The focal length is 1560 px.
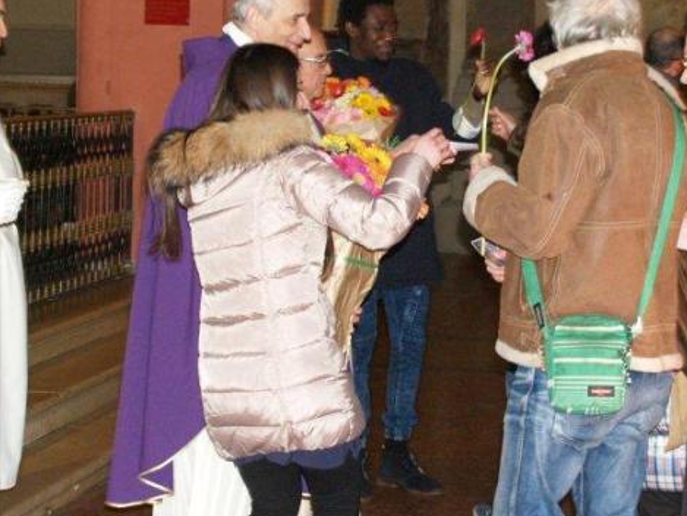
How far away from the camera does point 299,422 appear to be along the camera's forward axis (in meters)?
3.74

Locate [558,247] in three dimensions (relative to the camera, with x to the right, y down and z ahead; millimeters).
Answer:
(484, -24, 3498)

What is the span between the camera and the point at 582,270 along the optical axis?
3.54 meters

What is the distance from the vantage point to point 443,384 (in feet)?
27.0

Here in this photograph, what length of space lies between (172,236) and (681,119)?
132cm

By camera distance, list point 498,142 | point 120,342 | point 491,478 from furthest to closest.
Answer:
1. point 498,142
2. point 120,342
3. point 491,478

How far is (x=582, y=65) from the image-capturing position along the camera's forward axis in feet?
11.7

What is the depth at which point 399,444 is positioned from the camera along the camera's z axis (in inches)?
245

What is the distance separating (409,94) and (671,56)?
3.56 feet

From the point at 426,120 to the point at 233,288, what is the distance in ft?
7.74

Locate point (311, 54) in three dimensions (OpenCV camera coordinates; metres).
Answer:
(-0.10, -0.60, 4.65)

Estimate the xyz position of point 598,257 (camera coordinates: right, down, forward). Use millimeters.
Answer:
(580, -1, 3539)

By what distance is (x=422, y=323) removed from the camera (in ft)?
19.8

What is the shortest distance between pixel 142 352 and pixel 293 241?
845 mm

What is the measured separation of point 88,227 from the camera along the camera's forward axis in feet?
27.4

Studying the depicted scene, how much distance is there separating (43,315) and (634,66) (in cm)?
458

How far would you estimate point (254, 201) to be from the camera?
3.73 meters

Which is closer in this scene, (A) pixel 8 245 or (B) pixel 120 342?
(A) pixel 8 245

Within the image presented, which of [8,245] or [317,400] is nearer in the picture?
[317,400]

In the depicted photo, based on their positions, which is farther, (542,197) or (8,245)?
(8,245)

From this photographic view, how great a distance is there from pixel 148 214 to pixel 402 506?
223 centimetres

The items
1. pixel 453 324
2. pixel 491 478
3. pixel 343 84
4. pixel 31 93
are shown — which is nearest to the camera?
pixel 343 84

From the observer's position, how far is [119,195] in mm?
8699
